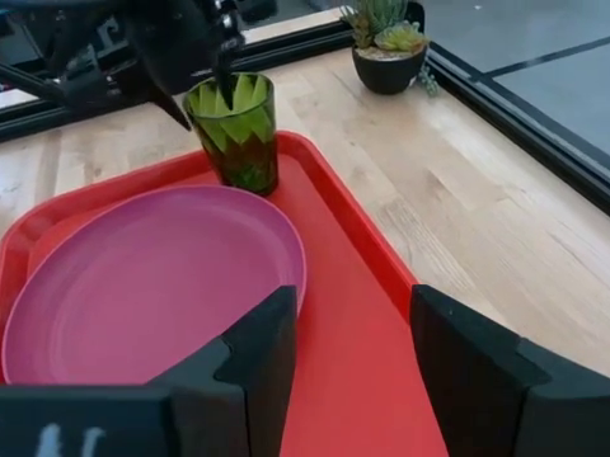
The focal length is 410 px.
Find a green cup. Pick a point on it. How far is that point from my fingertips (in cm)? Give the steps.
Where the fingertips would meet: at (351, 300), depth ≈ 10.9 cm
Green cup: at (237, 127), depth ≈ 38.9 cm
Forward = object depth - fingertip depth = 38.9 - 10.9 = 28.0 cm
Right of the fingertips ≈ -8.1 cm
Down from the fingertips ≈ -11.6 cm
Distance = √(forward² + right² + down²) = √(28.0² + (-8.1)² + (-11.6)²) = 31.4 cm
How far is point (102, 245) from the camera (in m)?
0.404
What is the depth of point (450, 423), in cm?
8.2
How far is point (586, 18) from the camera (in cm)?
255.7
